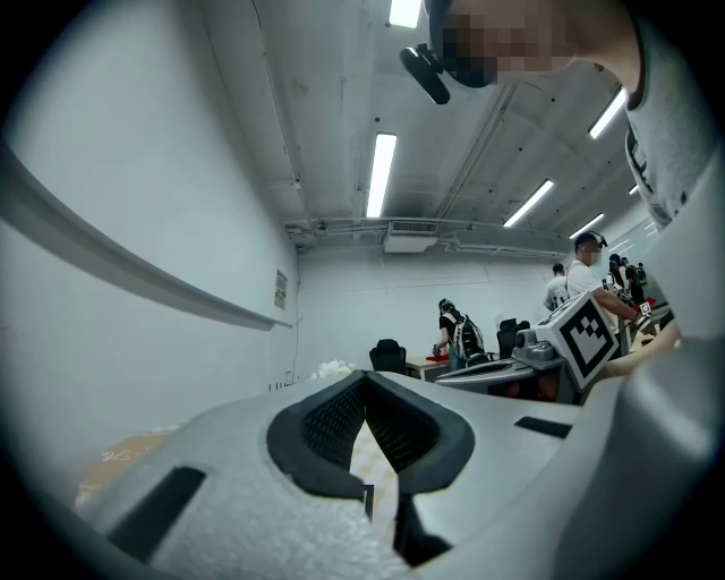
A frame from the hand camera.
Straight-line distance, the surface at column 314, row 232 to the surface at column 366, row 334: 213.2 centimetres.
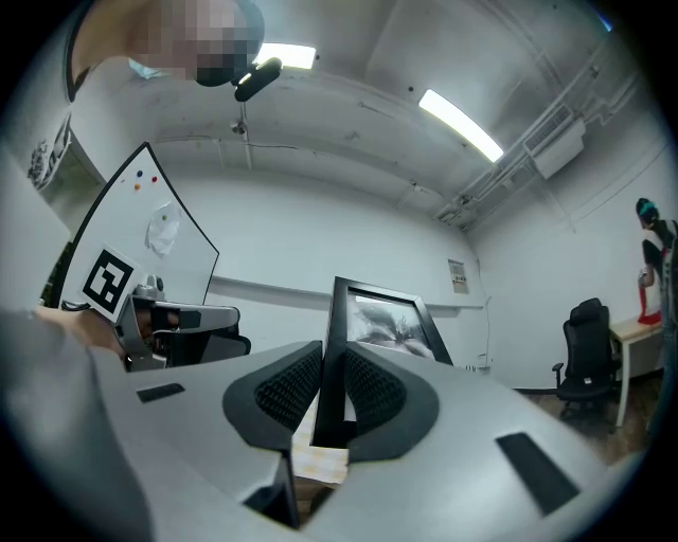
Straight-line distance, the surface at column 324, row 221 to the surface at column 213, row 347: 168.7 centimetres.
